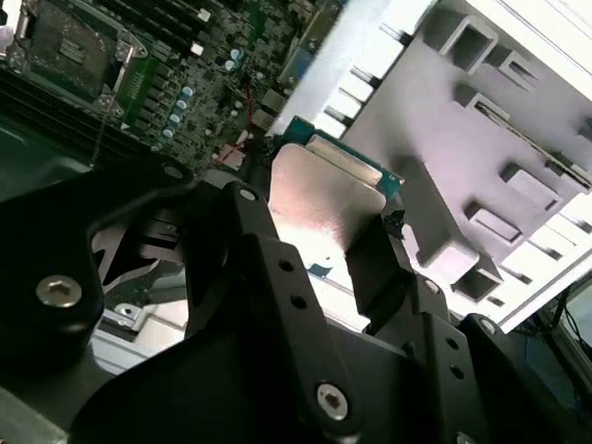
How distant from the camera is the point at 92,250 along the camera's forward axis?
0.074m

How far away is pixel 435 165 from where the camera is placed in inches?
14.95

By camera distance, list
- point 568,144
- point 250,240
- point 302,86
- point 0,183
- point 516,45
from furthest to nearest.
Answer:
1. point 568,144
2. point 516,45
3. point 0,183
4. point 302,86
5. point 250,240

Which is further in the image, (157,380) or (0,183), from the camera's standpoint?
(0,183)

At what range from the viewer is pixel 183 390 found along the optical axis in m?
0.061

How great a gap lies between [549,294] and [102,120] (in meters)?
0.493

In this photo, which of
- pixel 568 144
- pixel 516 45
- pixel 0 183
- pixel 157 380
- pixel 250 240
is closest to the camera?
pixel 157 380

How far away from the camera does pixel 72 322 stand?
0.060 m

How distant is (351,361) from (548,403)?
0.152 feet

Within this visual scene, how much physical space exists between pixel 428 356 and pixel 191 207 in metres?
0.066

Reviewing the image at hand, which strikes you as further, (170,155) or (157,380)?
(170,155)

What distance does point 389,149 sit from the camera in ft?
1.222

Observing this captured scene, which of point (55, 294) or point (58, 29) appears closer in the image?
point (55, 294)

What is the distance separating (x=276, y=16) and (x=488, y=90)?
183 millimetres

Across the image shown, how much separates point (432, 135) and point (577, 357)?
1.123 m

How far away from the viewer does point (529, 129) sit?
360 mm

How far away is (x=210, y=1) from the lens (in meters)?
0.300

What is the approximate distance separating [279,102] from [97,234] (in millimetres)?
259

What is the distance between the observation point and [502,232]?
40.3cm

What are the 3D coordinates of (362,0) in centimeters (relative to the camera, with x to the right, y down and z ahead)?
(2.7, -8.9, 16.7)

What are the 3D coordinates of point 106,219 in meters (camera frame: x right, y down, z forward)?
(-0.038, 0.000, 0.082)

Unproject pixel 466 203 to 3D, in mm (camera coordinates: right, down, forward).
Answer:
(164, -18, 399)

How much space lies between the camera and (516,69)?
12.65 inches
